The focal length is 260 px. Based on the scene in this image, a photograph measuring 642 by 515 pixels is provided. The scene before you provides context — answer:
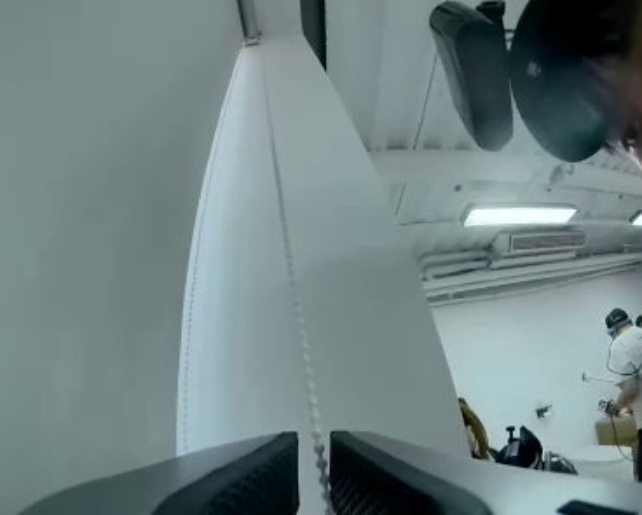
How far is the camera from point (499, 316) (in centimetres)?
263.2

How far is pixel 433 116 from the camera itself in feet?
4.767

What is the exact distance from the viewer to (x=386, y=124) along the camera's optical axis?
1484mm

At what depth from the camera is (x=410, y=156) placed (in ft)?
5.357

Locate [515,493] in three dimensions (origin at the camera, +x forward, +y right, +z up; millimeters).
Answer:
(40, 49, -54)

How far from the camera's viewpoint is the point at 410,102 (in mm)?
1381

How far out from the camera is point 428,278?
94.79 inches

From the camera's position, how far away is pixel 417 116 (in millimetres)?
1448

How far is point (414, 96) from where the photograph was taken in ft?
4.449

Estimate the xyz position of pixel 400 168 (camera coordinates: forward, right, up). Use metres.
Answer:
(1.635, 0.496, 0.568)

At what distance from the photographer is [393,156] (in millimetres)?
1629
